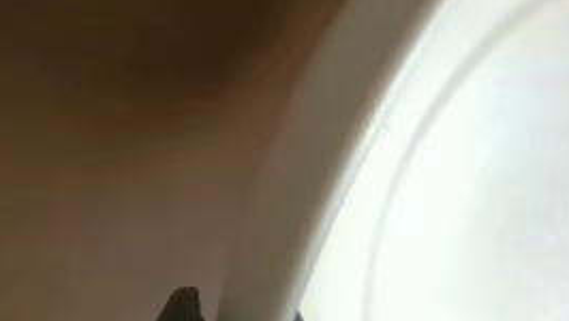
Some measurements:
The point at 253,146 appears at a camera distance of 12 in.
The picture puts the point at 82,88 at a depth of 11 in.
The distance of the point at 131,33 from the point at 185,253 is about 4 in.
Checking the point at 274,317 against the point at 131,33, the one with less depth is the point at 274,317.
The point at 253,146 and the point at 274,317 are 9 in apart.
